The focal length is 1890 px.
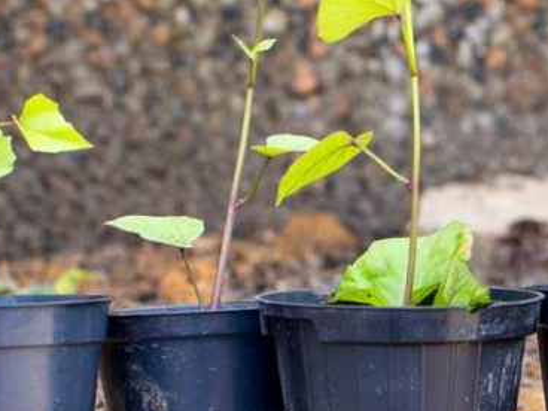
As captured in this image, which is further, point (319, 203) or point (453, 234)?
point (319, 203)

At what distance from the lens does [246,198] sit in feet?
7.77

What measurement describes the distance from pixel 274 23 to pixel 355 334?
7.17 ft

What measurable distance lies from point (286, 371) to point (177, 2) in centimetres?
219

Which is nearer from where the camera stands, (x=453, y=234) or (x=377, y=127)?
(x=453, y=234)

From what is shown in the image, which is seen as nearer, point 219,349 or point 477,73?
point 219,349

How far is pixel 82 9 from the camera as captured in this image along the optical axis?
13.9 ft

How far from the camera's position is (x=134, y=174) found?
424cm

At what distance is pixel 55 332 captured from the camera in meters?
2.10

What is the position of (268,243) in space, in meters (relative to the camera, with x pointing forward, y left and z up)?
(4.16, 0.01, -0.08)

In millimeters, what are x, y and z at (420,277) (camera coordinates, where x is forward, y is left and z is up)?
(2167, -168, -83)

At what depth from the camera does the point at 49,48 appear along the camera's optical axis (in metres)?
4.27

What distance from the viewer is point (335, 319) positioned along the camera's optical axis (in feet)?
6.68

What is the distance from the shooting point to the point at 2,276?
4137 millimetres

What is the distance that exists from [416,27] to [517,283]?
0.63m

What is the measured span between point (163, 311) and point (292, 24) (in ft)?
6.46

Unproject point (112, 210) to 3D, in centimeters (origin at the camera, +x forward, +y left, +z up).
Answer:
(430, 36, -1)

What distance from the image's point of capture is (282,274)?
4.01 m

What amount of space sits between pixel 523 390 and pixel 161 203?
1.19 m

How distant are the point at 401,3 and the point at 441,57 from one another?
2004 millimetres

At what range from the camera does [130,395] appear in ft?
7.43
